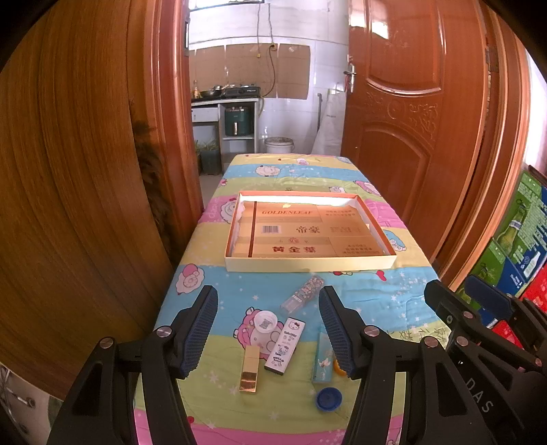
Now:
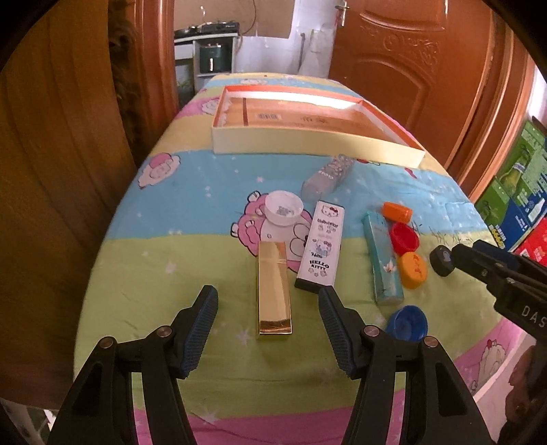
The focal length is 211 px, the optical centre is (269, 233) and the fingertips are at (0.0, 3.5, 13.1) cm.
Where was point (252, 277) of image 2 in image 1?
[242, 362]
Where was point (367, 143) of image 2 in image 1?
[340, 261]
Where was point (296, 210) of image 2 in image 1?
[274, 323]
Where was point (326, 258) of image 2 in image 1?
[283, 356]
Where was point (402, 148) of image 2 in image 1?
[373, 258]
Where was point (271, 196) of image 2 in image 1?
[259, 314]
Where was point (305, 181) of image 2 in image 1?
[281, 305]
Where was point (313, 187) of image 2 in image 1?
[285, 309]
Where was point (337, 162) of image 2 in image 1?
[309, 284]
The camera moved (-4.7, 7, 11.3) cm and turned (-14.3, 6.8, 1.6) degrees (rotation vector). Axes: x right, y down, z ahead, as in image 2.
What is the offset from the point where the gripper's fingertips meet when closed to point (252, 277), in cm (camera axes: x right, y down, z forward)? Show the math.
Match in image 1: (242, 362)
Lens distortion: too large to triangulate
Depth ≈ 13.6 cm
Right of the camera = (x − centre x) × depth / focal length = (252 − 269) × 13.6 / 211 = -1.1 cm
Down from the camera = (y − centre y) × depth / focal length = (277 − 233) × 13.6 / 211 = 2.8 cm
From the fingertips = (right, down, depth) − fingertips = (-1.1, 2.8, 13.6) − (0.0, 3.5, 13.1) = (-1.1, -0.7, 0.5) cm
Is that point where the fingertips would close? maybe
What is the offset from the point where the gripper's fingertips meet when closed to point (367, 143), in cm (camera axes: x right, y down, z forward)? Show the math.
Match in image 1: (340, 261)
Lens distortion: too large to triangulate
Depth ≈ 22.4 cm
Right of the camera ≈ 12.1 cm
Down from the camera ≈ -11.2 cm
From the fingertips = (right, down, depth) − fingertips = (12.1, -11.2, 22.4) − (0.0, 3.5, 13.1) = (12.1, -14.7, 9.3) cm
Is that point where the fingertips would close? no
